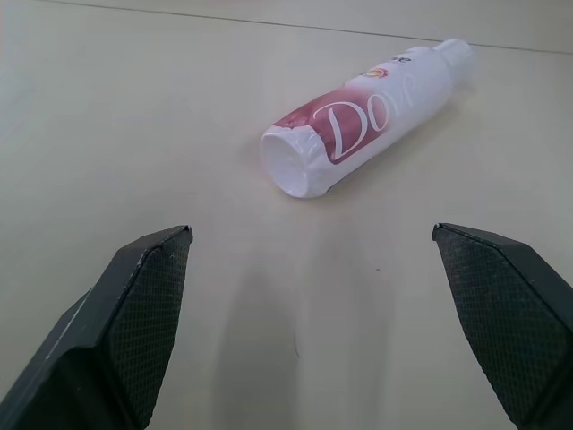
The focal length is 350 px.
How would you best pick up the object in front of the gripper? Squeeze gently across its middle.
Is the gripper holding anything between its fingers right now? No, nothing is held between the two black fingers.
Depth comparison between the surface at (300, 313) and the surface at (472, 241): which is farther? The surface at (300, 313).
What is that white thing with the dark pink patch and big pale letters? It looks like a small plastic bottle lying on its side.
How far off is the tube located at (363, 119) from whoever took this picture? 17.2cm.
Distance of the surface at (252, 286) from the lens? 14.5cm.
